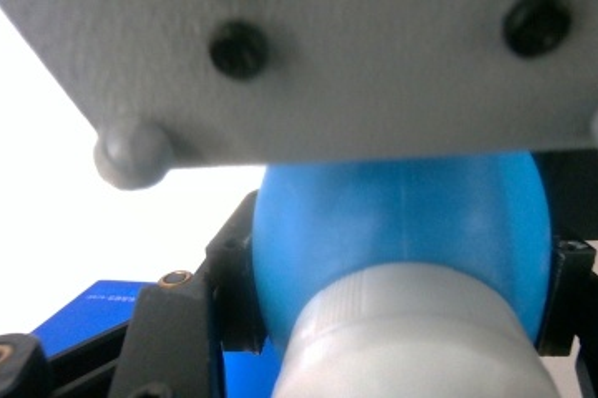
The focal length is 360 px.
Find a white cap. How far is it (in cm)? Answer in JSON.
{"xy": [407, 332], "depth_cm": 5.1}
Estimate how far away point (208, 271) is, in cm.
7.9
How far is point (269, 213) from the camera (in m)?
0.07
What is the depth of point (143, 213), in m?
0.32
